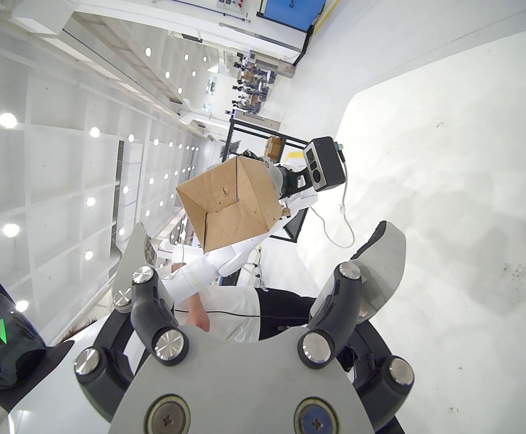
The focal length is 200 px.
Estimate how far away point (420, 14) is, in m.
1.231
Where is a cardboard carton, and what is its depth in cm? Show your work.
Pixel: (231, 204)
Opposite edges: (216, 166), (246, 238)
Size in pixels = sqrt((246 - 216)^2 + (238 - 166)^2) = 78 px
Actual size: about 7.9 cm
Depth = focal length * actual size / size in pixels = 200 * 7.9 / 78 = 20.3 cm
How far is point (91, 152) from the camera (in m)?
3.528
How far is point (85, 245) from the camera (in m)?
3.769
